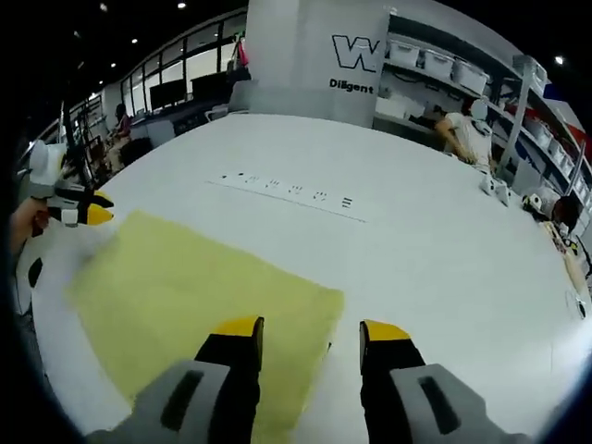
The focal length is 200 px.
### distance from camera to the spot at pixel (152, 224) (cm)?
23.2 centimeters

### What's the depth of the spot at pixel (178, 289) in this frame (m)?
0.167 meters

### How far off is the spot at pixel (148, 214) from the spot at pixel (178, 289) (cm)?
18.9 centimeters

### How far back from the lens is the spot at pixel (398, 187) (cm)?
35.4 centimeters

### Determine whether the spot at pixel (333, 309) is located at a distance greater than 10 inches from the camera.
nope

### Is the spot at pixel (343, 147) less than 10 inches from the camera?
nope

